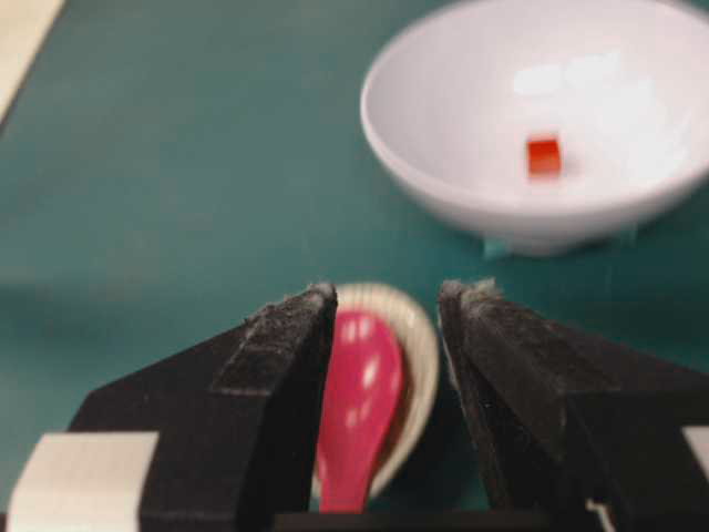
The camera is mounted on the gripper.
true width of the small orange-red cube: 1.3 centimeters
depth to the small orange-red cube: 32.5 centimeters
